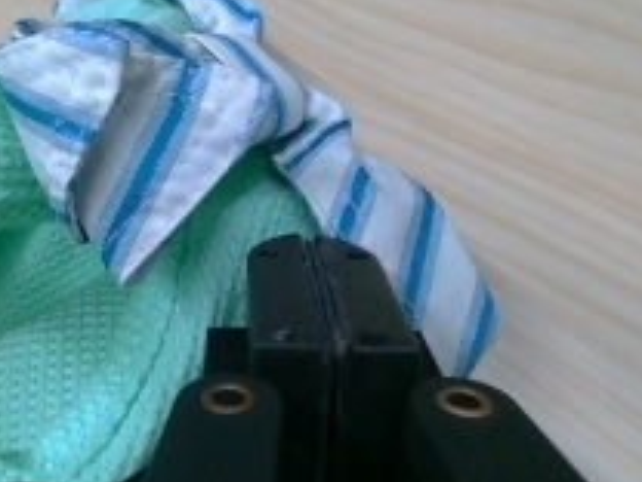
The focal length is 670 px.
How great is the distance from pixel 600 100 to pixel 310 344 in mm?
135

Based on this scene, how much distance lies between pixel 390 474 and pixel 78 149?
0.064 metres

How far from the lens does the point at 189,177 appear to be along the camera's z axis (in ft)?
0.353

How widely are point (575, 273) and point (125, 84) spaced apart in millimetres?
104

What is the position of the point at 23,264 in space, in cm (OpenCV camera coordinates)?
(-5.8, 0.5, 12.6)

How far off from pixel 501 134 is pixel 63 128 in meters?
0.112

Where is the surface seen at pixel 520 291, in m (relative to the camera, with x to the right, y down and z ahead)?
(0.042, 0.011, 0.151)

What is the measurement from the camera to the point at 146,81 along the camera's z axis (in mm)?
108

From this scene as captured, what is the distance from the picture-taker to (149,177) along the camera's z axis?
10.6cm

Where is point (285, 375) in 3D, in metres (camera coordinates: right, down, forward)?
(-0.004, 0.015, 0.075)

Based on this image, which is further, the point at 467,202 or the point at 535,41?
the point at 535,41

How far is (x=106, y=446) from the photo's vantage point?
0.330 ft

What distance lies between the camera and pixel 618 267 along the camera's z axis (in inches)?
6.12

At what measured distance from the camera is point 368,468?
0.251ft

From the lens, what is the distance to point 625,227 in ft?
0.528

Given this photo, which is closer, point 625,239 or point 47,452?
point 47,452

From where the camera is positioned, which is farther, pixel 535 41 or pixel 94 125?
pixel 535 41

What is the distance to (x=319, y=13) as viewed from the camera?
0.194 metres

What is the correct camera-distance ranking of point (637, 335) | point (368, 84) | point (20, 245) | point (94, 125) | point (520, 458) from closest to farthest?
point (520, 458)
point (94, 125)
point (20, 245)
point (637, 335)
point (368, 84)

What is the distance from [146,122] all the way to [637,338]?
4.29 inches

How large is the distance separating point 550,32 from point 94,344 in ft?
0.487

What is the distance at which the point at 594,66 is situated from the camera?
187 mm

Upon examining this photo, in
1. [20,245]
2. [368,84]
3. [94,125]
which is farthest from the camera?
[368,84]
